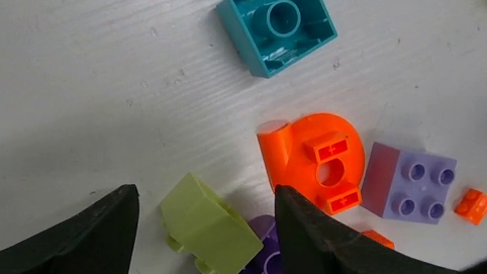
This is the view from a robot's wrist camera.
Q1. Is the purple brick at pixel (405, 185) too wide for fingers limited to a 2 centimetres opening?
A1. Yes.

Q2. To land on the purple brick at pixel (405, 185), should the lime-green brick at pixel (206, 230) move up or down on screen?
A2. Up.

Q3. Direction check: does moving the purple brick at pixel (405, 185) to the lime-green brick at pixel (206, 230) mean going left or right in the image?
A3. Left.

